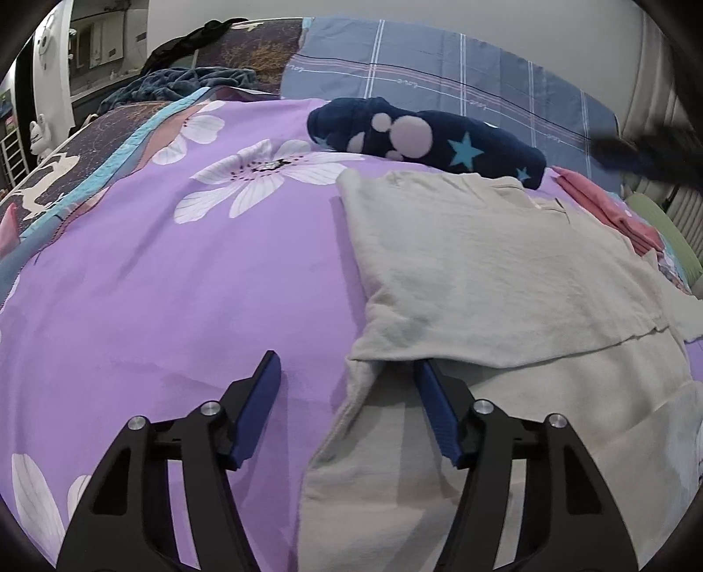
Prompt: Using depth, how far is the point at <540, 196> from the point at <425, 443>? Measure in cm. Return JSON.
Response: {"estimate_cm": 36.8}

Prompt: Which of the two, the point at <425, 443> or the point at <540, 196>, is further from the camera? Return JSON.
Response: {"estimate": "point at <540, 196>"}

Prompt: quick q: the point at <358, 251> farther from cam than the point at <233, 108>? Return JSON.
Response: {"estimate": false}

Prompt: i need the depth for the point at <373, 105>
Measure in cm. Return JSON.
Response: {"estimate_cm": 33.0}

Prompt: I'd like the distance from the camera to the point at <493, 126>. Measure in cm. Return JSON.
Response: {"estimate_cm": 31.8}

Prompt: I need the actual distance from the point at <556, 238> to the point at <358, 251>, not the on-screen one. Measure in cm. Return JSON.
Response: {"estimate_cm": 21.9}

